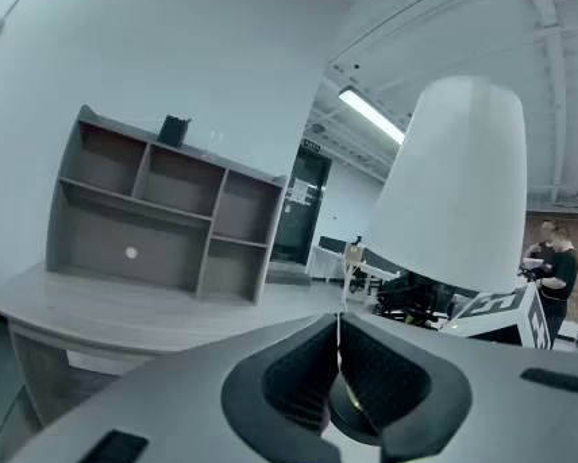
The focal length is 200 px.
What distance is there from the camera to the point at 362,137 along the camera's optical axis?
8.494 ft

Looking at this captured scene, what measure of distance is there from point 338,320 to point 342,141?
3.31 m

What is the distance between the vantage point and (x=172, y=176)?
598mm

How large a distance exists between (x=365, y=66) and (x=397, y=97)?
0.50m

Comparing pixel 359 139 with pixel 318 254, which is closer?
pixel 359 139

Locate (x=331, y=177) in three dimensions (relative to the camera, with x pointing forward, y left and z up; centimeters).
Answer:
(352.8, -74.5, 98.0)

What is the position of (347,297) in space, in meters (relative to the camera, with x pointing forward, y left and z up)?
(3.087, -0.905, -1.076)

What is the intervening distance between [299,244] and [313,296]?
1.01 m

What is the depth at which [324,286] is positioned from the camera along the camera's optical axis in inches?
131.28

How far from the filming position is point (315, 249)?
3.50 metres

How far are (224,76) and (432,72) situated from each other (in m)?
1.59

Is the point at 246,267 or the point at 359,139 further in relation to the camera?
the point at 359,139

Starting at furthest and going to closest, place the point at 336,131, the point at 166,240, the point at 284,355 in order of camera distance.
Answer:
the point at 336,131 > the point at 166,240 > the point at 284,355

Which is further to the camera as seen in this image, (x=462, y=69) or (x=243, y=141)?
(x=462, y=69)

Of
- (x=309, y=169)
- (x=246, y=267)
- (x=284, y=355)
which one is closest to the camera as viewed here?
(x=284, y=355)

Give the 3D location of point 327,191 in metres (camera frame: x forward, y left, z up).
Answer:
(3.528, -0.670, 0.725)

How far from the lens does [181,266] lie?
0.65m

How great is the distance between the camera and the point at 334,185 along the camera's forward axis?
11.684 ft

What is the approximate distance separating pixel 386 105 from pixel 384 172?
2068mm

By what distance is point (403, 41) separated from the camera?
0.93 m

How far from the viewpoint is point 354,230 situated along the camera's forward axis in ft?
12.63

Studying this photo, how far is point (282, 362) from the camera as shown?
7.1 cm

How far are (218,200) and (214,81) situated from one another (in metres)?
0.42
